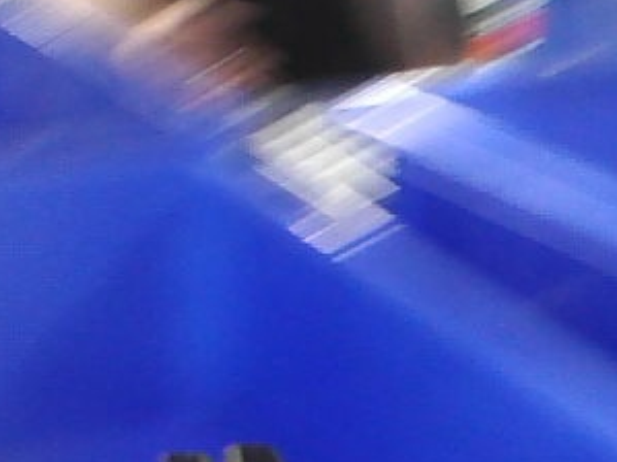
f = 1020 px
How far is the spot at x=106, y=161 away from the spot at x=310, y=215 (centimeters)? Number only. 11.4
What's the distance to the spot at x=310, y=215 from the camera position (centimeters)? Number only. 45.5
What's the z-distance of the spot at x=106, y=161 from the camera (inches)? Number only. 19.7
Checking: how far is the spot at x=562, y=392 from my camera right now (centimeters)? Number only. 32.7
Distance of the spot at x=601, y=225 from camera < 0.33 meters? no
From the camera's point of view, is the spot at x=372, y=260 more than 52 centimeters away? no
